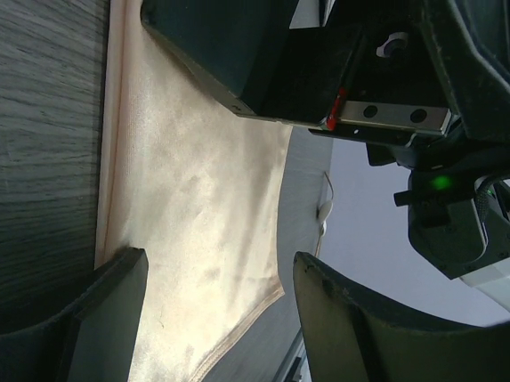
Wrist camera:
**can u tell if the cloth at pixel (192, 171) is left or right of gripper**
left

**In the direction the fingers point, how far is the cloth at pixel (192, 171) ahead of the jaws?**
6.1 cm

